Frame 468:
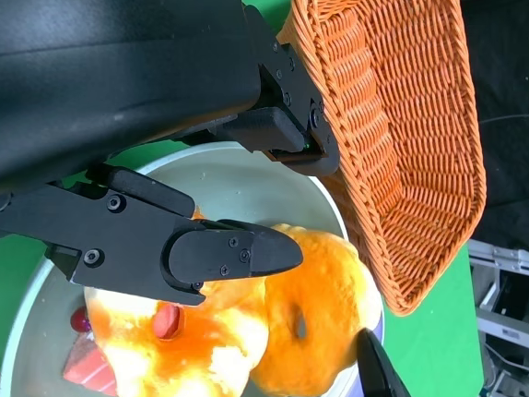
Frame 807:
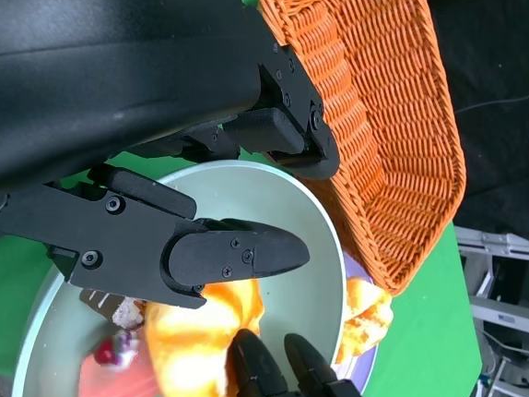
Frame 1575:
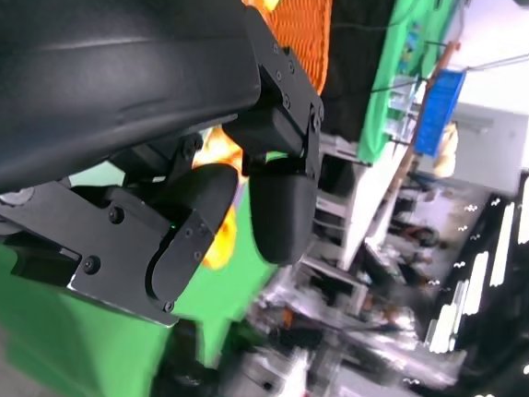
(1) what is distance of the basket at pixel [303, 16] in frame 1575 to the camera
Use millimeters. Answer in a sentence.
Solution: Its depth is about 480 mm.
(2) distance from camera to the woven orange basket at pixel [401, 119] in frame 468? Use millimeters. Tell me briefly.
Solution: Roughly 393 mm from the viewpoint.
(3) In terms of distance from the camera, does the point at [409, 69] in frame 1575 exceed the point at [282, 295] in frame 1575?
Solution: No
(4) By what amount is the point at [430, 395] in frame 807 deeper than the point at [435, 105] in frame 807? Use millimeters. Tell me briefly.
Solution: 169 mm farther.
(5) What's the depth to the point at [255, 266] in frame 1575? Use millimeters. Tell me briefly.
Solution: Depth: 783 mm.
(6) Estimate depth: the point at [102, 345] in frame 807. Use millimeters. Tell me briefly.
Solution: Somewhere near 205 mm.
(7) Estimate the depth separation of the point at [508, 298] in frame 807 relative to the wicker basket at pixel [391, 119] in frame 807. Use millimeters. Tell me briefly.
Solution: Around 1108 mm deeper.
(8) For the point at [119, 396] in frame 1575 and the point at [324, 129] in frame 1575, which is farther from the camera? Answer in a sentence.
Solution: The farther one is the point at [324, 129] in frame 1575.
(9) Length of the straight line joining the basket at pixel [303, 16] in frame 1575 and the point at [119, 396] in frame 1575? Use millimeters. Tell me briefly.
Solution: Somewhere around 577 mm.
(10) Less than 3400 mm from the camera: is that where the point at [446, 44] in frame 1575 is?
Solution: Yes
